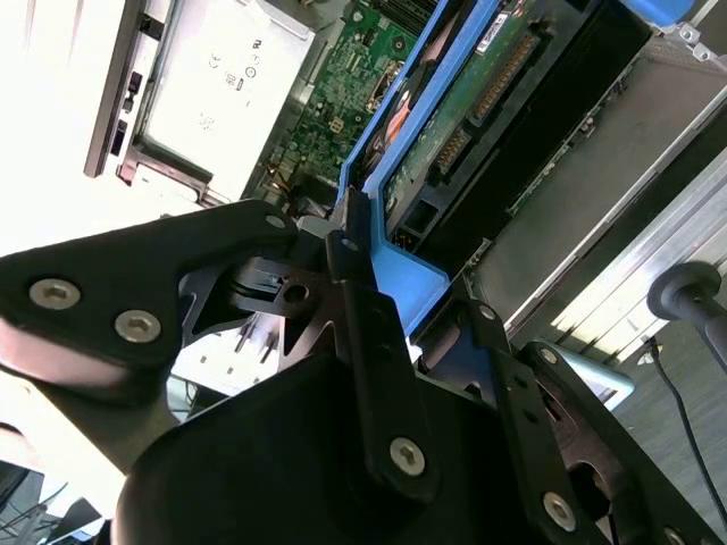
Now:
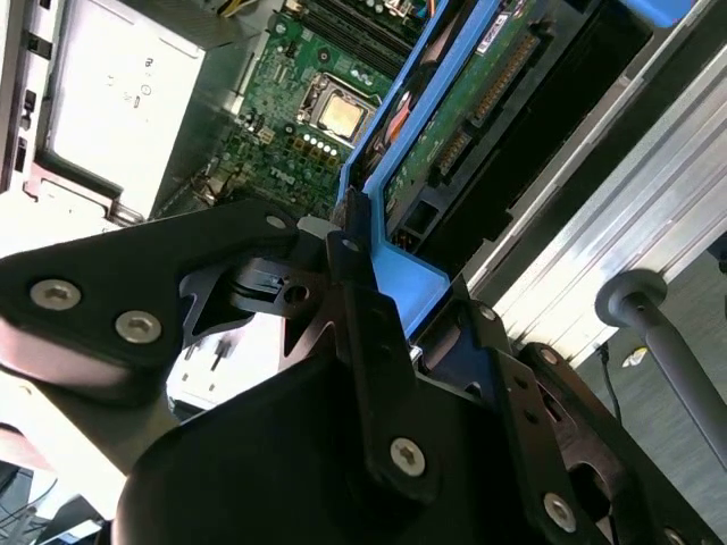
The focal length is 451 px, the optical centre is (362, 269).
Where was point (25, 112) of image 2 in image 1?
[128, 95]
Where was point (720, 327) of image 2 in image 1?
out of view
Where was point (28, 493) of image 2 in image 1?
[39, 492]
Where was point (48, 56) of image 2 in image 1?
[158, 36]
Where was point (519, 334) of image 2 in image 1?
[568, 327]
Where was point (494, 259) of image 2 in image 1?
[585, 246]
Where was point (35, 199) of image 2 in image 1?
[128, 183]
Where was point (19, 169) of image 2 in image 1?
[115, 153]
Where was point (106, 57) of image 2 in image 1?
[214, 38]
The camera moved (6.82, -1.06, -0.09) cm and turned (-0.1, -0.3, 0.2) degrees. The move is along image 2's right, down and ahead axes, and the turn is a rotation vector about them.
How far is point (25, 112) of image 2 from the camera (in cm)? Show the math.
Match in image 1: (128, 95)
Lens distortion: small
Without the rotation = (128, 95) rotated by (0.1, 0.3, -0.2) degrees = (130, 95)
Shift in x = 130 - 25 = 105 px
Pixels from centre = 130 - 362 = -232 px
Depth = (focal length · move right - pixels from centre · move ahead) / shift = (451 · 6.82 - (-232) · (-0.09)) / 105 = (3075.82 - 20.88) / 105 = 3054.94 / 105 = 29.1 cm
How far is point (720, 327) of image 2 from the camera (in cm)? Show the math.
Match in image 1: out of view, so can't triangulate
Estimated depth ≈ 159.0 cm
